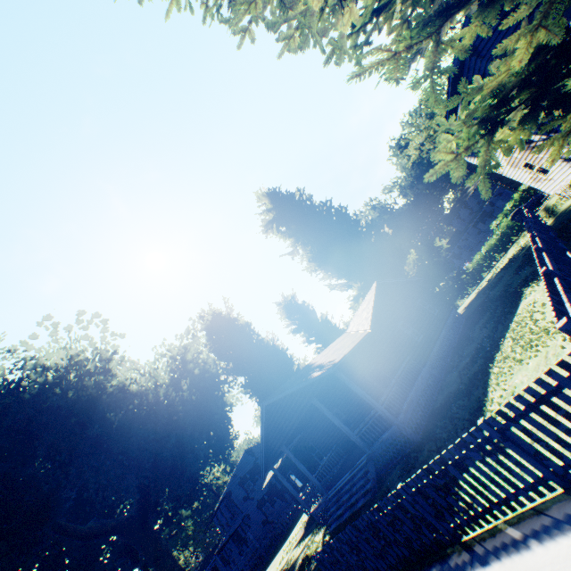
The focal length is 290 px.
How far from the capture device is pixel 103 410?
2283 centimetres

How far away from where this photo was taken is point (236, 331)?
29125 millimetres

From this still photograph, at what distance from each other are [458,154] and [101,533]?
33708 mm

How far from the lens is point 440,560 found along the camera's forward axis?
17.7 feet

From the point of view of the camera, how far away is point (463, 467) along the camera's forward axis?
4977mm

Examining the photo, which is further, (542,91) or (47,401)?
(47,401)

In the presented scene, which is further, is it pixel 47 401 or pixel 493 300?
pixel 47 401

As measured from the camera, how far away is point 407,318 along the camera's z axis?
64.6 feet

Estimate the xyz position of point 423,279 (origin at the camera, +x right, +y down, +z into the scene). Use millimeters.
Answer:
(12953, -545, 26828)

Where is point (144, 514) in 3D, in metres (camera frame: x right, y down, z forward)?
(-12.24, 19.81, 24.72)

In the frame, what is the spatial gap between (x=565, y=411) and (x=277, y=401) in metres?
14.3

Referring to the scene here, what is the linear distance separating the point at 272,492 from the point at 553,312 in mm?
44374

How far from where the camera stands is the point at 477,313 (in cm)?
1967

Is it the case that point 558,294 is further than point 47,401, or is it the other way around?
point 47,401

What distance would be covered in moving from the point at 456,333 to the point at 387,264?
27.6ft

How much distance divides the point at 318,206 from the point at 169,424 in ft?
90.8

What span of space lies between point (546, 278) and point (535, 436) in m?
3.15

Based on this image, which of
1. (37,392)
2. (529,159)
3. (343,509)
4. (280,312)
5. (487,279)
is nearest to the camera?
(343,509)

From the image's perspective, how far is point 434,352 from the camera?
56.3ft

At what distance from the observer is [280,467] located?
2662cm

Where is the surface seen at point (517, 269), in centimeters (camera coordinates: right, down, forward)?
(1455, -98, 1794)

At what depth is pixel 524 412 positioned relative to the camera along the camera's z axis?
421cm

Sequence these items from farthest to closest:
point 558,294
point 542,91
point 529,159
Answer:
point 529,159 > point 558,294 > point 542,91
